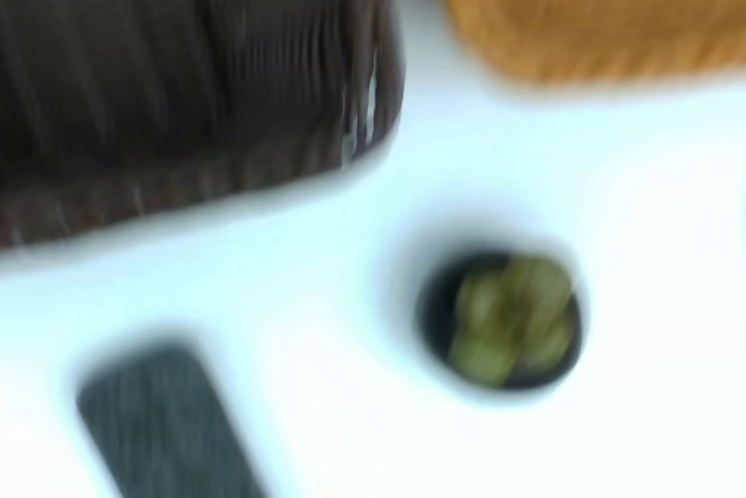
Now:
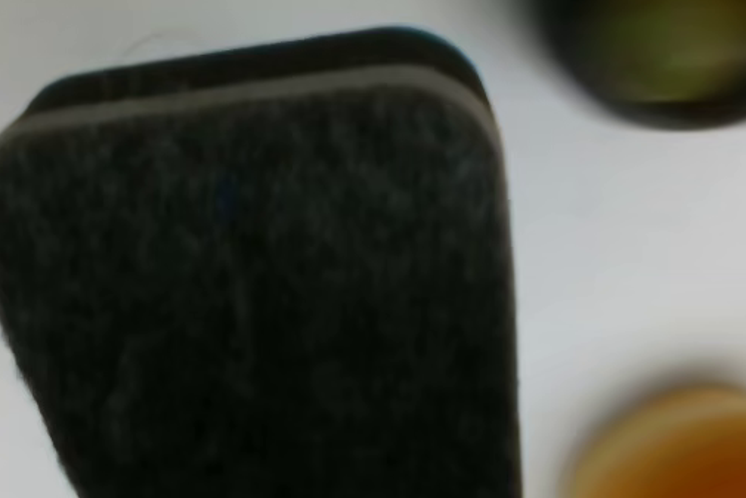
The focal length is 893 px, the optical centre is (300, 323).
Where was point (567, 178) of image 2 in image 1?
[489, 400]
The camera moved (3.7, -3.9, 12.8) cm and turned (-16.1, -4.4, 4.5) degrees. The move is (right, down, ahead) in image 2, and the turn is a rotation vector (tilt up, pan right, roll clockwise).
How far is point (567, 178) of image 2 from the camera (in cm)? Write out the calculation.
In image 1: (489, 400)
Lens distortion: small
Corrected for the turn = (489, 400) rotated by (16.1, 4.4, -4.5) degrees = (562, 127)
Shift in y = 127 − 178 = -51 px
Pixels from centre = 127 − 323 = -196 px
Depth = (focal length × move down − pixels from centre × move ahead) ÷ shift = (893 × (-3.9) − (-196) × 12.8) ÷ (-51) = (-3482.7 − (-2508.8)) ÷ (-51) = -973.9 ÷ (-51) = 19.1 cm
